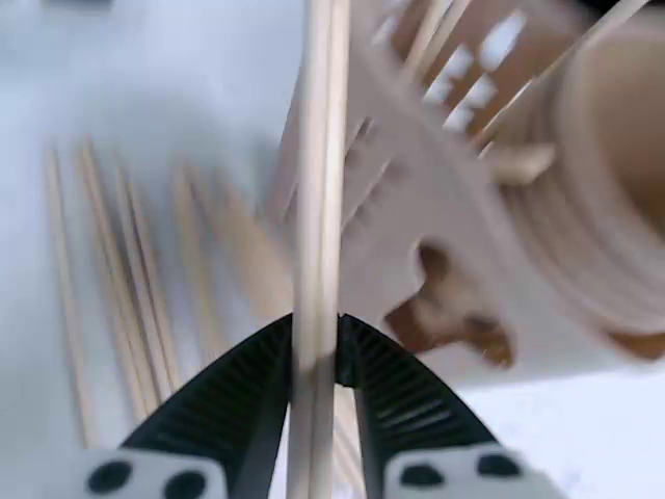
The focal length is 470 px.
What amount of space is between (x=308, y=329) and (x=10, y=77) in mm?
261

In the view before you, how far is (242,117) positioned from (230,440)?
0.252 meters

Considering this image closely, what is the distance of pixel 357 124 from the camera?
155 mm

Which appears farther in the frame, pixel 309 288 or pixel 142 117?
pixel 142 117

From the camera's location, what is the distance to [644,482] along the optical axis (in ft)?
0.962

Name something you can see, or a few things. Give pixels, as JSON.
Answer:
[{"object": "cups", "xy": [623, 207]}]

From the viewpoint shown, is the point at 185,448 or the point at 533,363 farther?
the point at 533,363

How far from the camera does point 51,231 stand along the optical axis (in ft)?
0.804

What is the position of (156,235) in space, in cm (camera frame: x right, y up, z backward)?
(-10.1, 0.8, -25.5)

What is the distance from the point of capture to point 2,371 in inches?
8.53

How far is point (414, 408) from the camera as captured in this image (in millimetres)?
92

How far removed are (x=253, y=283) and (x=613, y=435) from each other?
0.247m

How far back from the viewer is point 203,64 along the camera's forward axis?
12.05 inches

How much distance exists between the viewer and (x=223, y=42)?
0.317m

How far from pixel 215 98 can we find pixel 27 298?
0.158 meters

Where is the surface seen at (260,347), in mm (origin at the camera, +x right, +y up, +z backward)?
(-20, -24, -113)

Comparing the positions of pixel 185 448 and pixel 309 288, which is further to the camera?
pixel 309 288

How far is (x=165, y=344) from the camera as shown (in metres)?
0.238
